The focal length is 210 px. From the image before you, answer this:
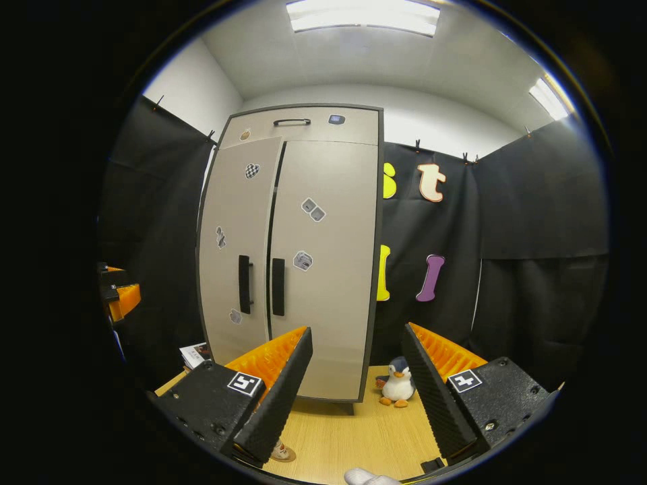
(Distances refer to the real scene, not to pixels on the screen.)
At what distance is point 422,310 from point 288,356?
1.021 meters

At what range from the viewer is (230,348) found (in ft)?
1.483

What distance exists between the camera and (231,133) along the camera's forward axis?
0.504 metres

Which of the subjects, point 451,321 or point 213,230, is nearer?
point 213,230

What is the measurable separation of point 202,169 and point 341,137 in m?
1.040

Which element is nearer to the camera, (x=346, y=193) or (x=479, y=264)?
(x=346, y=193)

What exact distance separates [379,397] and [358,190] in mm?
757

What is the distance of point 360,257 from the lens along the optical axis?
44.0 cm

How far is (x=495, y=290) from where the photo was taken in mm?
778

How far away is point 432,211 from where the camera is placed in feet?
3.100

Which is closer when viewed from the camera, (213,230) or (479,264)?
(213,230)

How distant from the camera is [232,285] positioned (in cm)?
46.6

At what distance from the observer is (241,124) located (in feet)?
1.653

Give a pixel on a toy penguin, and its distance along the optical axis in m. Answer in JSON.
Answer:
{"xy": [397, 383], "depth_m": 0.467}

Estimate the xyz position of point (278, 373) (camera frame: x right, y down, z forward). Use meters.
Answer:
(-0.027, 0.077, 0.084)

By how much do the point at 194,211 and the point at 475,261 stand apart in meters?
1.676

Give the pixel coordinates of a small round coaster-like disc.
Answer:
(282,450)

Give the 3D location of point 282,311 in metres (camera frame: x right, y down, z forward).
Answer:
(-0.099, 0.175, 0.435)

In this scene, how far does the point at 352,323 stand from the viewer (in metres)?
0.428
